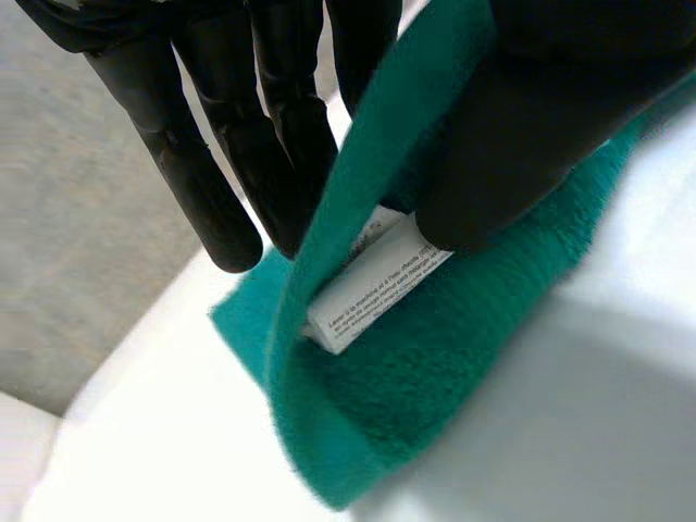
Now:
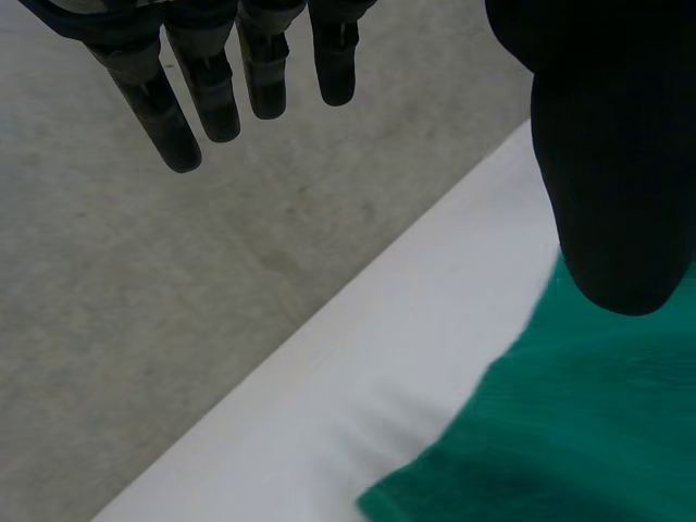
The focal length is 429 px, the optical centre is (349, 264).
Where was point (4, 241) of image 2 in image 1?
out of view
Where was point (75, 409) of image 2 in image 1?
[111, 200]
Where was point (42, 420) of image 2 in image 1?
[82, 212]
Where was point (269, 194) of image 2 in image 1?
out of view
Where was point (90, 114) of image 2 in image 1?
out of view
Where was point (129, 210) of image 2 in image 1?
out of view
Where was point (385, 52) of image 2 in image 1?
out of view
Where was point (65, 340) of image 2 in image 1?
[81, 128]
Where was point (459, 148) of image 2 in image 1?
out of view
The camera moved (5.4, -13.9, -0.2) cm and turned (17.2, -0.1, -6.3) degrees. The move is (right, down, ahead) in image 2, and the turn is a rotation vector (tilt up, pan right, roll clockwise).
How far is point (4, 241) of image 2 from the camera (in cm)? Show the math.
Match in image 1: out of view, so can't triangulate
Estimated depth ~ 52.2 cm
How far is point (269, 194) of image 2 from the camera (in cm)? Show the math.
Match in image 1: out of view, so can't triangulate
Estimated depth ~ 66.5 cm
